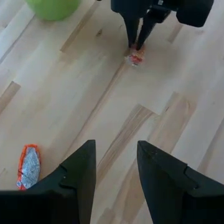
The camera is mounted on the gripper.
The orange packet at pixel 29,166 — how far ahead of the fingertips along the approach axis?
6.6 inches

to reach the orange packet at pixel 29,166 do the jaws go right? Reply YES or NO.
NO

